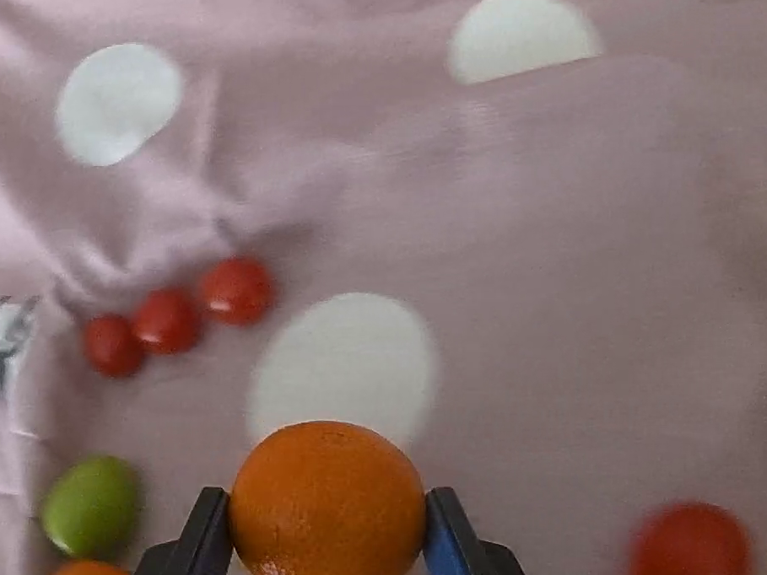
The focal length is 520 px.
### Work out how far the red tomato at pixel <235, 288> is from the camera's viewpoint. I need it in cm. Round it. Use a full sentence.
Seen from the camera, the red tomato at pixel <235, 288> lies at a depth of 19 cm.

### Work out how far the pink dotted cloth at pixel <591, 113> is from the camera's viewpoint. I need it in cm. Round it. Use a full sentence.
Seen from the camera, the pink dotted cloth at pixel <591, 113> lies at a depth of 15 cm.

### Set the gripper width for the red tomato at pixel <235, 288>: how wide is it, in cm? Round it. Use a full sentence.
For the red tomato at pixel <235, 288>, the width is 3 cm.

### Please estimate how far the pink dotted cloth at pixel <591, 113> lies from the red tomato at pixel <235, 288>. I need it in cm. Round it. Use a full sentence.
The real-world distance between the pink dotted cloth at pixel <591, 113> and the red tomato at pixel <235, 288> is approximately 15 cm.

